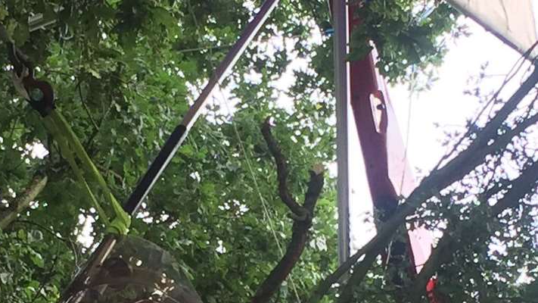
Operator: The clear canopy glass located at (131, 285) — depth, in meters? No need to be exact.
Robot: 4.74 meters.
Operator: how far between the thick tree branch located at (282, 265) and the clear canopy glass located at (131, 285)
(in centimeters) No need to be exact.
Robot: 62 centimeters.
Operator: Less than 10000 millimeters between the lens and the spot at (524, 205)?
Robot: Yes.
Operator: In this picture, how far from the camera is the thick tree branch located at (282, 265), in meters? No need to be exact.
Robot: 4.44 meters.
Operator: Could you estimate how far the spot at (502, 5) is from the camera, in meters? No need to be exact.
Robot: 5.98 meters.
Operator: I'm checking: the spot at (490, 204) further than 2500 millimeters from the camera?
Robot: Yes.
